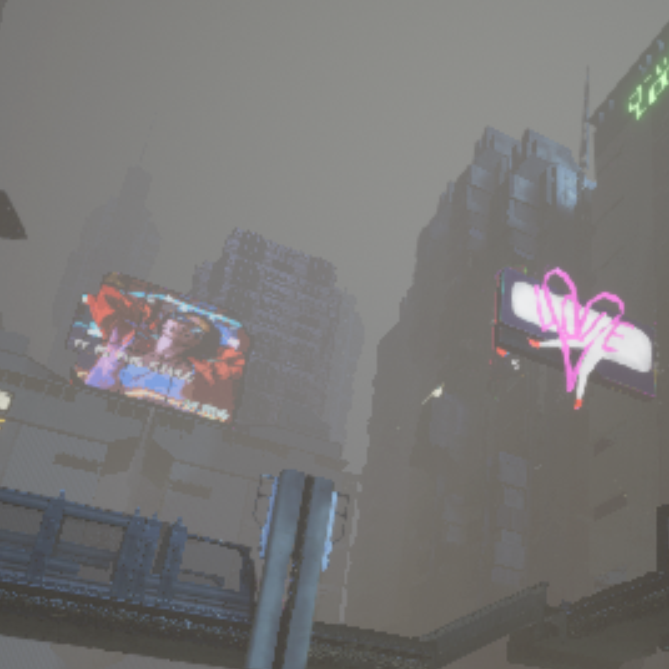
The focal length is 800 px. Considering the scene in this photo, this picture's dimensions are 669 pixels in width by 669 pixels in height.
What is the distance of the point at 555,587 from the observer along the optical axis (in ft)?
213

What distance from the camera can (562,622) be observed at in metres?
33.7

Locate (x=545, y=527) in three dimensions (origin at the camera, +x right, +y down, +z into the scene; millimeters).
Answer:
(18928, 17193, 67621)

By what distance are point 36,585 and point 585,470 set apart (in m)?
55.6

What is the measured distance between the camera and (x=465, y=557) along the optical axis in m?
72.6

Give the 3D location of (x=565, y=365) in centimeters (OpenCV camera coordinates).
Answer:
(1703, 227, 5689)

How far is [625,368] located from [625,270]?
45.8ft

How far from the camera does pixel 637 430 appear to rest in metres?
58.7

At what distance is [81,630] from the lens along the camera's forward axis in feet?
97.8

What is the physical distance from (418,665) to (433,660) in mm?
670

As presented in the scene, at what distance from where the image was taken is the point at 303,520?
31424 mm

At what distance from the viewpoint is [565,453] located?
72.5 m

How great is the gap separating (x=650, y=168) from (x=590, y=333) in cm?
2104

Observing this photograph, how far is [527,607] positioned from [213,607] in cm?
1418

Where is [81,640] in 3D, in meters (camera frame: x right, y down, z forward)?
(-9.45, 11.85, 31.40)

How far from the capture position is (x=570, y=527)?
223ft

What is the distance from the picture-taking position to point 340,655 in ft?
100
